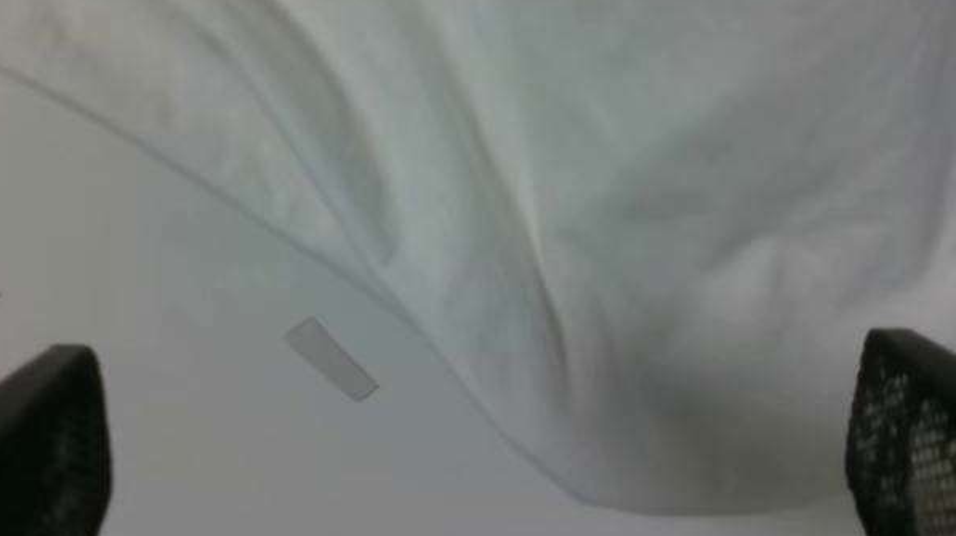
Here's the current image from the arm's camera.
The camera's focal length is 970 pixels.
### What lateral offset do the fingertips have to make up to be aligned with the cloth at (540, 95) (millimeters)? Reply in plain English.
Measured left/right from the fingertips, the cloth at (540, 95) sits 24 millimetres right.

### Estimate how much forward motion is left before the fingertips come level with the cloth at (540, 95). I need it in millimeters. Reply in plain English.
Measured along the approach axis, the fingertips are short of the cloth at (540, 95) by 125 millimetres.

